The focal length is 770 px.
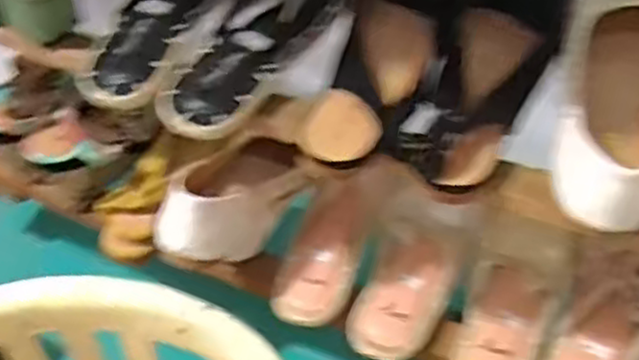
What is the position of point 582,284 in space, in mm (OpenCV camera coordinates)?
(233, 93, 684)

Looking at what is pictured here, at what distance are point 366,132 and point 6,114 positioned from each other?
40.4 centimetres

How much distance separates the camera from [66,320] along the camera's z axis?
2.374 ft

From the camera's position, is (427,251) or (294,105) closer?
(294,105)

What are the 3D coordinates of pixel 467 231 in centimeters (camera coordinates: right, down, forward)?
(13.7, 4.8, 71.1)

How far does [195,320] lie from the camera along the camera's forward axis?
692 mm

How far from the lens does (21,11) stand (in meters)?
0.600

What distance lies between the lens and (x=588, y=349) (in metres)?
0.664

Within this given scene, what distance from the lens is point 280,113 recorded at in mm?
577

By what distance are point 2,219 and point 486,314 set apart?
2.312 feet

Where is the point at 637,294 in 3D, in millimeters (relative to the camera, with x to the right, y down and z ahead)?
(274, 99, 667)

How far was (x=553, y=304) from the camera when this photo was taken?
683mm

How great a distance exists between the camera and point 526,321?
0.681 m

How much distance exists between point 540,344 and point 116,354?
40.6 cm

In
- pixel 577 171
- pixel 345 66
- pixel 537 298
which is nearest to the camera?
pixel 577 171

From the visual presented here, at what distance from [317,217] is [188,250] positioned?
146 mm

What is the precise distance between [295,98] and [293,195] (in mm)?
172

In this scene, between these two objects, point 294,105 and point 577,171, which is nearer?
point 577,171

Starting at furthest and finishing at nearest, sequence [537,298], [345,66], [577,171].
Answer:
[537,298] → [345,66] → [577,171]

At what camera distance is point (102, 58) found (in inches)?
22.92

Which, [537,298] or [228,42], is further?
[537,298]

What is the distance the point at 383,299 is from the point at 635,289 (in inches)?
8.59

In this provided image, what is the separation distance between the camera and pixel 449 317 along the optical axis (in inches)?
27.54
